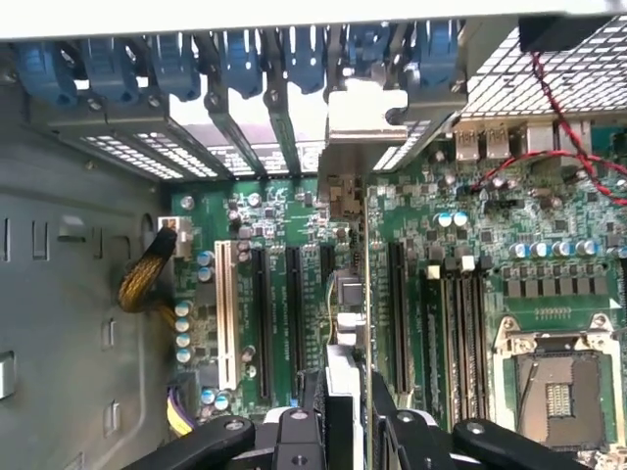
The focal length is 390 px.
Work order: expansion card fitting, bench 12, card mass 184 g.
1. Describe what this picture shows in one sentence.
A black gripper reaches into an open computer case, holding a card upright over a green circuit board with slots, cables and a processor socket.
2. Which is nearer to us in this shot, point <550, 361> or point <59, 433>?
point <59, 433>
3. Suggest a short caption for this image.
Robot gripper working inside an open computer
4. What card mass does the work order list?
184 g
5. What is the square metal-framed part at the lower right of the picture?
A processor socket
